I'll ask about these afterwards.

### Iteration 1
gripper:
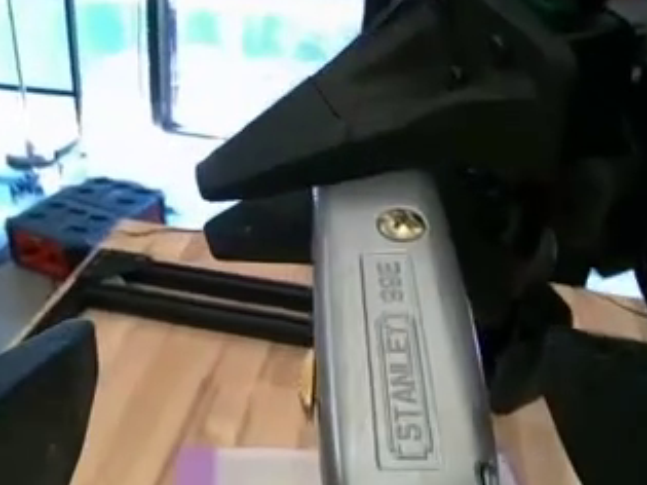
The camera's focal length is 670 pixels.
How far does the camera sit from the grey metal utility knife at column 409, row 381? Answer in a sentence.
Its depth is about 10.6 centimetres.
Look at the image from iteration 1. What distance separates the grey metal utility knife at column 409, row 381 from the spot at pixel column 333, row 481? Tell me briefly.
Around 2.0 centimetres.
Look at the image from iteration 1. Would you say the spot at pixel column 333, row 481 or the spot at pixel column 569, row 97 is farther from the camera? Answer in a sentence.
It would be the spot at pixel column 569, row 97.

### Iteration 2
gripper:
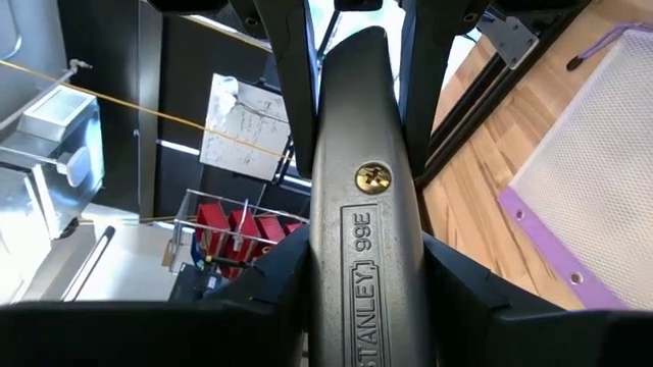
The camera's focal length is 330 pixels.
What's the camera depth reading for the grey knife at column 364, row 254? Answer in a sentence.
I'd estimate 8.0 centimetres.
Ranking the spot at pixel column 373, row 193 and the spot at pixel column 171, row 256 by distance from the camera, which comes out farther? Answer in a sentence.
That would be the spot at pixel column 171, row 256.

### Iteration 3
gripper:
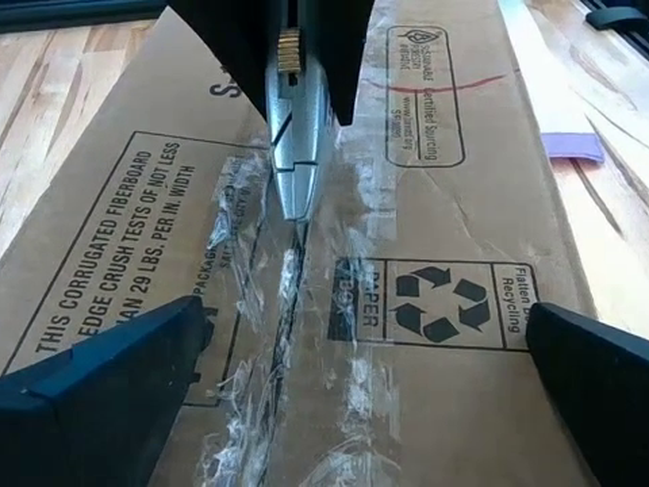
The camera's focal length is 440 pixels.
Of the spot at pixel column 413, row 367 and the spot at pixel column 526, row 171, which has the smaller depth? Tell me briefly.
the spot at pixel column 413, row 367

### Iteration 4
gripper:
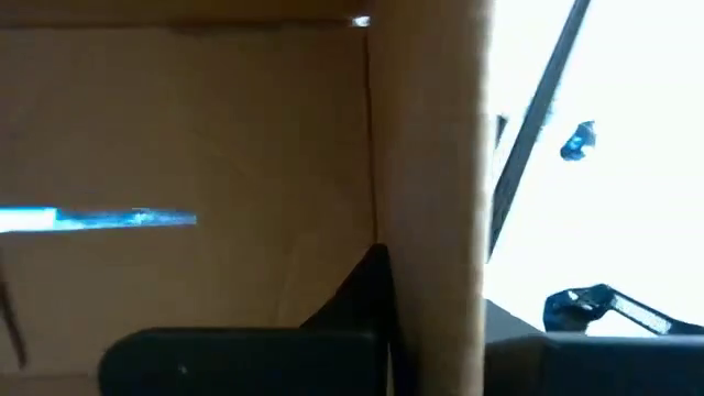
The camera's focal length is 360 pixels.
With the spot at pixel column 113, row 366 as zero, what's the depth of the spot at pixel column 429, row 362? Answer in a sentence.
I'd say 2.8 centimetres.
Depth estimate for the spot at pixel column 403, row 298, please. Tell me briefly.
About 8.3 centimetres.
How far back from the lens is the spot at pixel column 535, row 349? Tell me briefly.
Somewhere near 3.5 centimetres.
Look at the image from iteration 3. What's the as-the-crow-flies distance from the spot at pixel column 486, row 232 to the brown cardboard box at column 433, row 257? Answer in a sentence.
The distance is about 1.9 centimetres.
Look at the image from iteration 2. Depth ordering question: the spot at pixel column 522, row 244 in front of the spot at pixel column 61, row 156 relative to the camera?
Yep
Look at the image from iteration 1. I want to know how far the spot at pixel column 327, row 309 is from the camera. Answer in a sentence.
It's roughly 12.0 centimetres from the lens.
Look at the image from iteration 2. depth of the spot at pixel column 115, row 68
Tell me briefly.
Roughly 306.5 centimetres.
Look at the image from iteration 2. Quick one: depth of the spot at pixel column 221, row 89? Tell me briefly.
Maybe 312.6 centimetres.
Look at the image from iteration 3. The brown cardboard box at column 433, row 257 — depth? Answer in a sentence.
Its depth is about 12.9 centimetres.
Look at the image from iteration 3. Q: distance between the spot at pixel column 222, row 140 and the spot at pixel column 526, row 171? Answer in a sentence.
I get 10.7 centimetres.
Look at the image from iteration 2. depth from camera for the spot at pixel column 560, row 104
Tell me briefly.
Approximately 42.9 centimetres.
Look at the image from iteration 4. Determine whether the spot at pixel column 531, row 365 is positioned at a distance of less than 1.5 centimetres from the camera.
Nope
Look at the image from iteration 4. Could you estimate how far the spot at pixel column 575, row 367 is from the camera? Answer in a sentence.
Its depth is about 3.5 centimetres.
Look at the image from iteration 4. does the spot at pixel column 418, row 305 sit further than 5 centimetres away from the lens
Yep
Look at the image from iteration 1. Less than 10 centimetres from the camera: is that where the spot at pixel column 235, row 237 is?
Nope
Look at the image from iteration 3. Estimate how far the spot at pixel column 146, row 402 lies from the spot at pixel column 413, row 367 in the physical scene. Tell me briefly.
Roughly 6.2 centimetres in a straight line.
